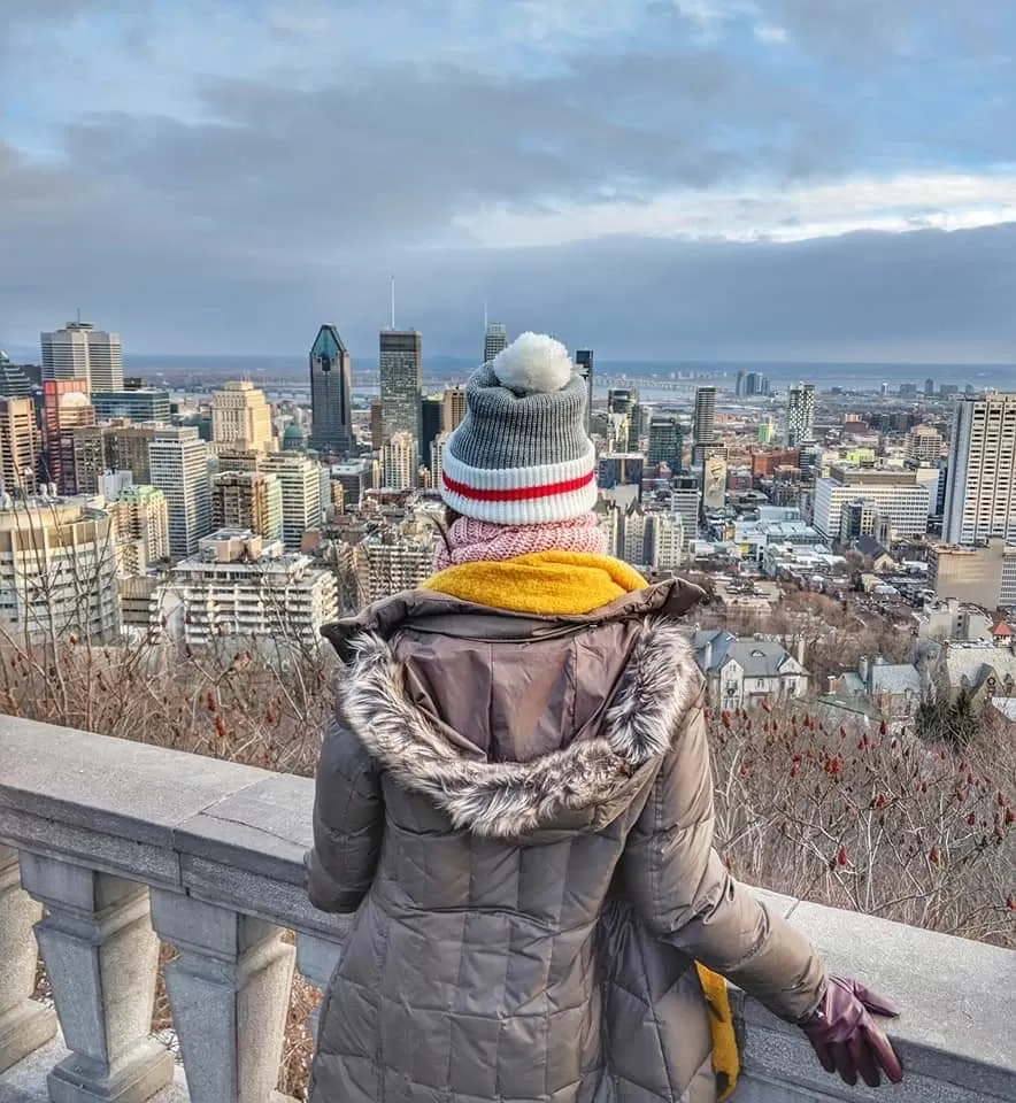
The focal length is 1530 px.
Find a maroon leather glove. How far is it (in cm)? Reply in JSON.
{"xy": [853, 1033], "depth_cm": 219.7}
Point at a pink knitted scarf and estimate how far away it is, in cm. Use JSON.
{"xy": [515, 539], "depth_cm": 231.2}
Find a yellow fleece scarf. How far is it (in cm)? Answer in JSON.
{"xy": [579, 598], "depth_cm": 223.5}
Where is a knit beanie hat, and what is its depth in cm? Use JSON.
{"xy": [522, 439], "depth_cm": 231.1}
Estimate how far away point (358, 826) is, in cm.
229.5
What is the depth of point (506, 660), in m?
2.178
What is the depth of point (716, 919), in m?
2.221
